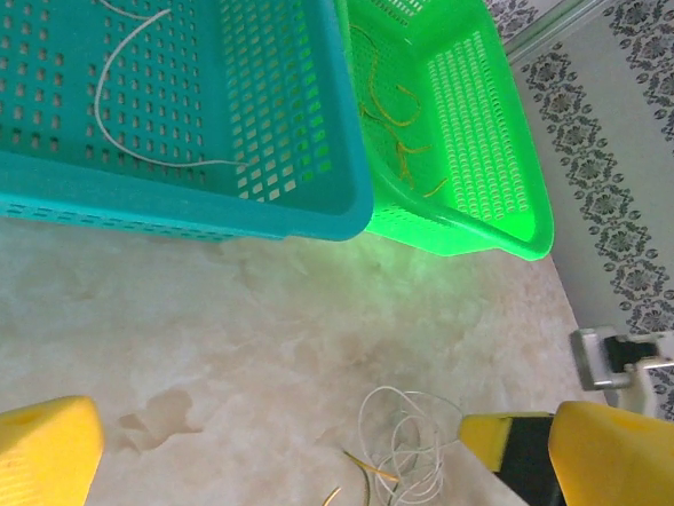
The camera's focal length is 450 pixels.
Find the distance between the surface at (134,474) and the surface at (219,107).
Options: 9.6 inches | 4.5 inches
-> 9.6 inches
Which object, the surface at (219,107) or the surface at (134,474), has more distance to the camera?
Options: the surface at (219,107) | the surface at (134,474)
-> the surface at (219,107)
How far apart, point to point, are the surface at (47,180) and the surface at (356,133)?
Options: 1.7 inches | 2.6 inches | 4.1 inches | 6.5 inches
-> 6.5 inches
